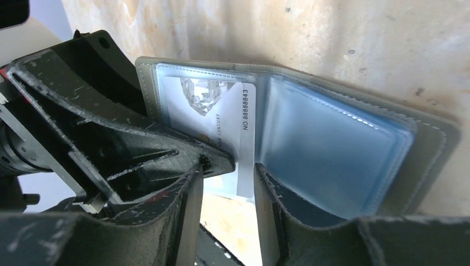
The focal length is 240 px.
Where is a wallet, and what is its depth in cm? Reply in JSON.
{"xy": [354, 149], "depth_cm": 9.5}
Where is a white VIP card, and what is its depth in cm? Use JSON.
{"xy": [209, 105], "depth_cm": 13.5}
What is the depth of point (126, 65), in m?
0.163
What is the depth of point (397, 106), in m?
0.088
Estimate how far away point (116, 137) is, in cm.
14.1
